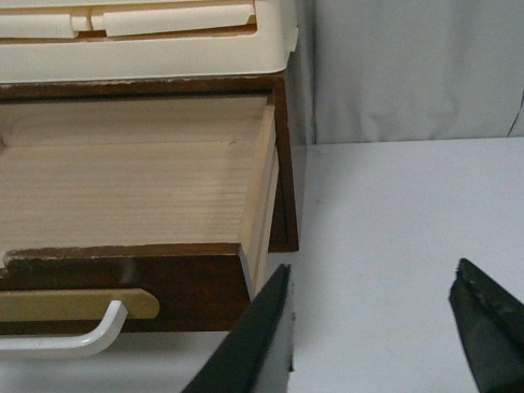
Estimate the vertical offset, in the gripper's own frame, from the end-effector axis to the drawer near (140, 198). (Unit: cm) Down by 14.6 cm.
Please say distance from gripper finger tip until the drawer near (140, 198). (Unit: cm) 33.8 cm.
